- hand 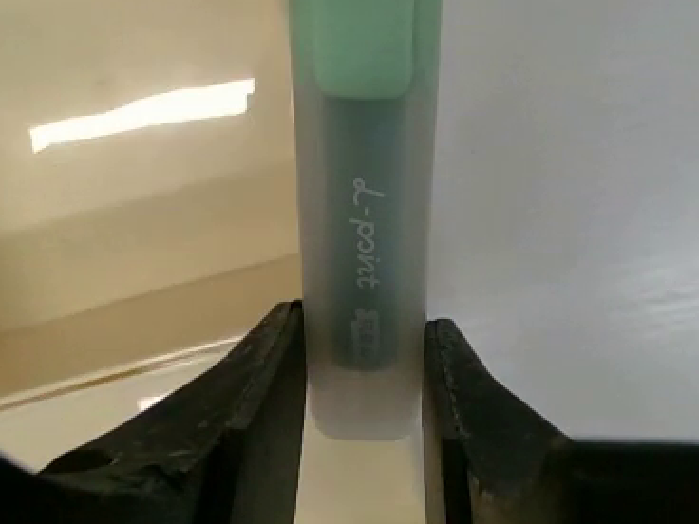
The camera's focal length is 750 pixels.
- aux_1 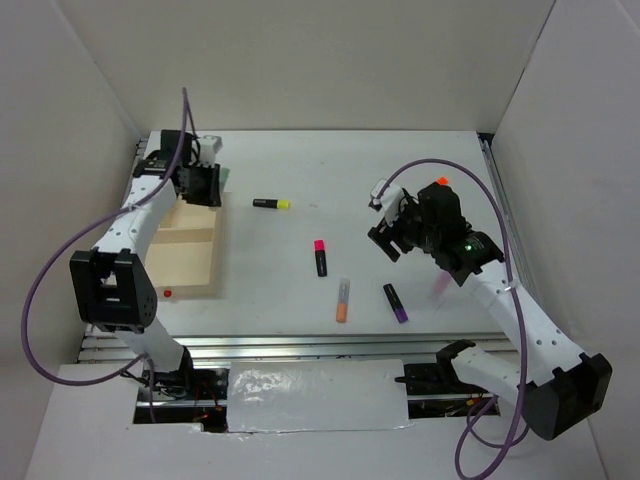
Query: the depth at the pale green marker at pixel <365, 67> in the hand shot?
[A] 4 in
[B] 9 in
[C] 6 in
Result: A
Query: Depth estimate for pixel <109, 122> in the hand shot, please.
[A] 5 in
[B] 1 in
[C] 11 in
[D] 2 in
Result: C
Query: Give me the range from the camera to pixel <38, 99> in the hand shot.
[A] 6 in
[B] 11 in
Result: B
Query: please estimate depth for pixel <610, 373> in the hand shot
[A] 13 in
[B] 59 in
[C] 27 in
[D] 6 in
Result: A
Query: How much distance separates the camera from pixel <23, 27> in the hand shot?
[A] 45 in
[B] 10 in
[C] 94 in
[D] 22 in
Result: B
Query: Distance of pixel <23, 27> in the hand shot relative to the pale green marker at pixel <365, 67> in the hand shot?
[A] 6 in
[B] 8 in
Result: B
